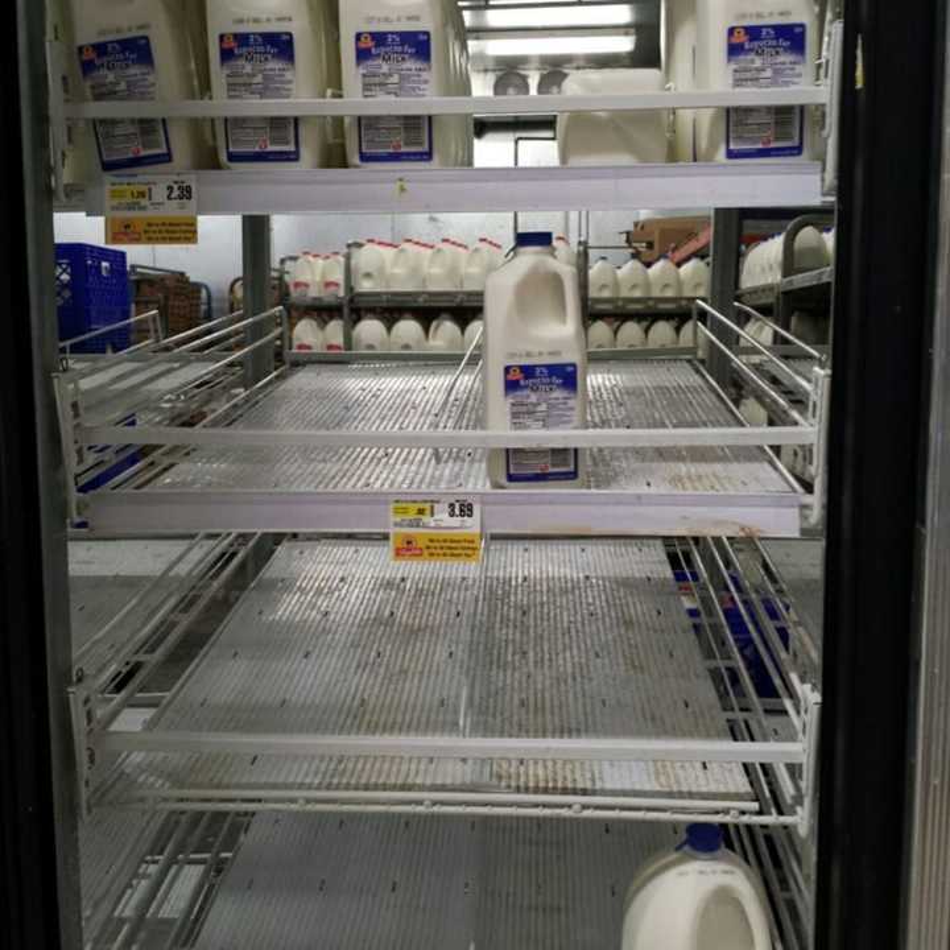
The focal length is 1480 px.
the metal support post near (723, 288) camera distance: 89 inches.
